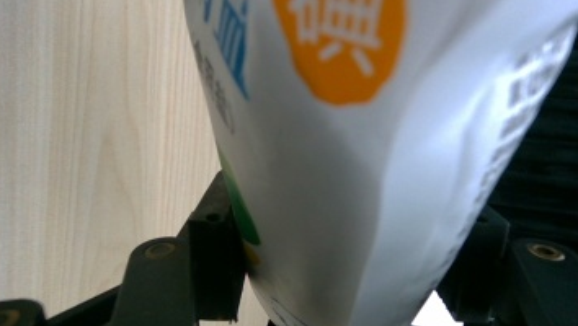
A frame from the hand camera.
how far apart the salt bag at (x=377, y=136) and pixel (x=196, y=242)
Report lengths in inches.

1.9 inches

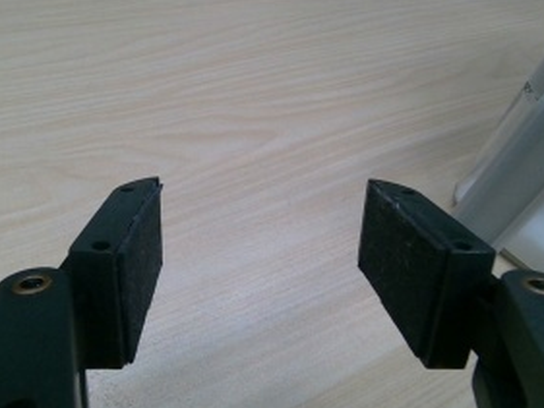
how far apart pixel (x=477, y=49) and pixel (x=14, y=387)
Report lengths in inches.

16.5 inches

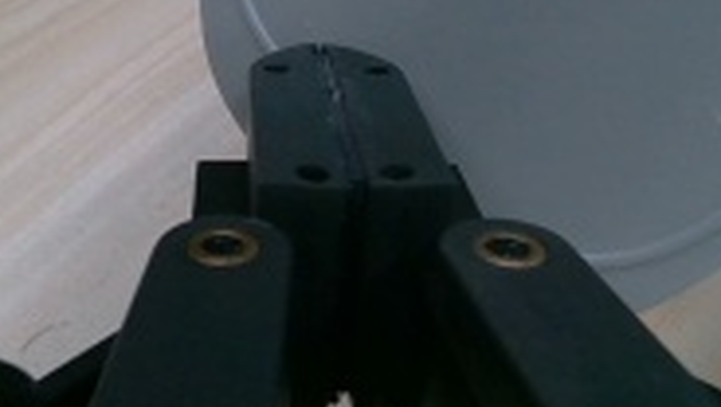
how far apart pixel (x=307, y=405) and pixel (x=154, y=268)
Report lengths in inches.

1.0 inches

